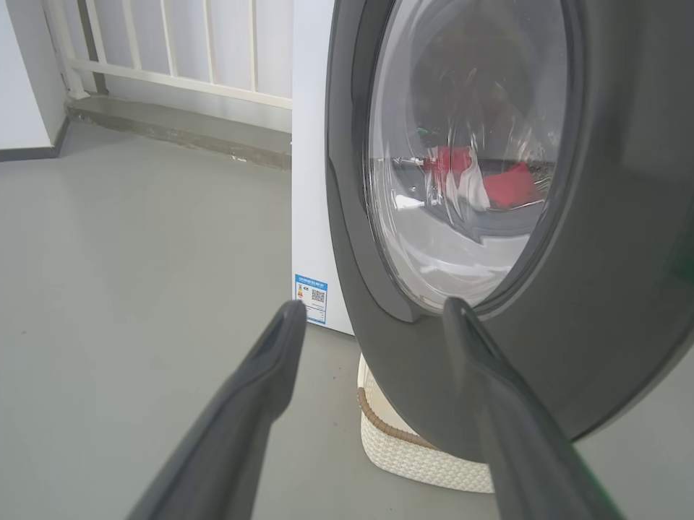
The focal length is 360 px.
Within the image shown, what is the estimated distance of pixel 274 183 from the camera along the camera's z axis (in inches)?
48.02

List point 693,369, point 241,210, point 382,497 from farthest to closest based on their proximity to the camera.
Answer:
point 241,210
point 693,369
point 382,497

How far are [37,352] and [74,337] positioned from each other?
5.9 centimetres

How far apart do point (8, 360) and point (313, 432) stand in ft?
1.787

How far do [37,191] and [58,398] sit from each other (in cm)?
82.8

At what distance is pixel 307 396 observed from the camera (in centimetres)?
61.3

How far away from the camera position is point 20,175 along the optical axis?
1.192 m

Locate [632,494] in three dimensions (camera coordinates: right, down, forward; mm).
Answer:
(429, 355, 497)

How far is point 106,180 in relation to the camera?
118.4 cm

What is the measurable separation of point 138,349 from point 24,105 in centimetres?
106.2

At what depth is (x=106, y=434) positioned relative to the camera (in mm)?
541

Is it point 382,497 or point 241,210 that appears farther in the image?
point 241,210

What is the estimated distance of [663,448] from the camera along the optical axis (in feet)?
1.824

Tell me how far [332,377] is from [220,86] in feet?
3.644

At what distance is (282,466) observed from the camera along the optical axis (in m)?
0.522

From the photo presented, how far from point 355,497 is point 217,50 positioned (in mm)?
1340

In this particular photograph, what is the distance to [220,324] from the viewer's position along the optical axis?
73.0 centimetres

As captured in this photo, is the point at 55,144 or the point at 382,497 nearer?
the point at 382,497

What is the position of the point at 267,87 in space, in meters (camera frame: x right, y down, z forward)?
(-0.274, -0.598, 1.231)

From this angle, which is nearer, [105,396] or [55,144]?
[105,396]

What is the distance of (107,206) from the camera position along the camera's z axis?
1058 millimetres

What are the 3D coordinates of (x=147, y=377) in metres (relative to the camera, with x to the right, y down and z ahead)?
(-0.336, 0.199, 0.624)

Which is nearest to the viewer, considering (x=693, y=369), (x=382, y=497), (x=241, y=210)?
(x=382, y=497)
